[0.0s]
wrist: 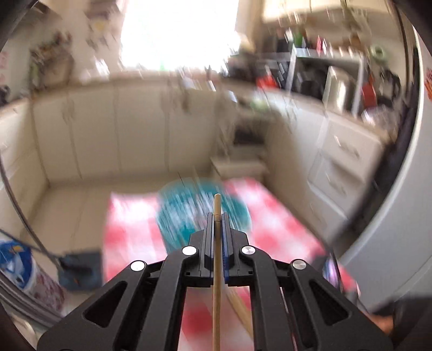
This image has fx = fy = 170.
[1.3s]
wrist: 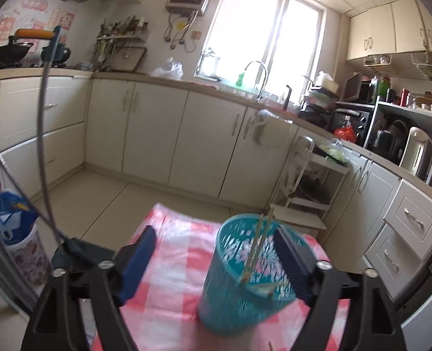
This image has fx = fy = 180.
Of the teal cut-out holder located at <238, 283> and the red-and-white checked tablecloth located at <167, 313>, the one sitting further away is the red-and-white checked tablecloth.
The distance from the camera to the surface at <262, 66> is 57.8 inches.
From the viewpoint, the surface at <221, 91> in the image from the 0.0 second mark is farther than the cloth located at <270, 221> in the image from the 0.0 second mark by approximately 26.3 inches.
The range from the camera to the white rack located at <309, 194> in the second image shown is 42.2 inches.
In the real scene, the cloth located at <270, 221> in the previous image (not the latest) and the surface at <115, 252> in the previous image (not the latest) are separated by 16.0 inches, point to point.
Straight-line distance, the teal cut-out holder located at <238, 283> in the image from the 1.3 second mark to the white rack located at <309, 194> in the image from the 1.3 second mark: 43.3 inches.
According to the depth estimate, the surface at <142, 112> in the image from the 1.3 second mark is 42.4 inches from the camera.
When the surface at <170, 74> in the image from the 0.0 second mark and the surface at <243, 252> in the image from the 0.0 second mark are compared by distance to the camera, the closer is the surface at <243, 252> in the image from the 0.0 second mark.
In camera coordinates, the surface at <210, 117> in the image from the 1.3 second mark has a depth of 43.2 inches.
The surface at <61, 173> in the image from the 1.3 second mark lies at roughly 36.9 inches from the camera.
